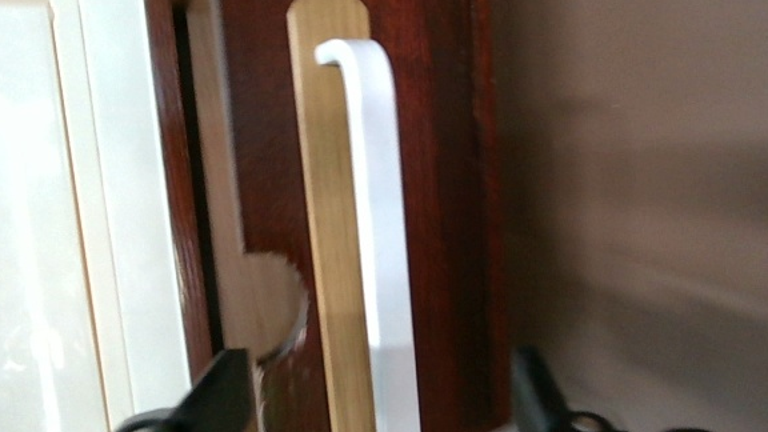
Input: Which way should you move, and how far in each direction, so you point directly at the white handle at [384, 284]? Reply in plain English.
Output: You point straight at the white handle at [384, 284] after moving 0.1 in to the right and 0.7 in up.
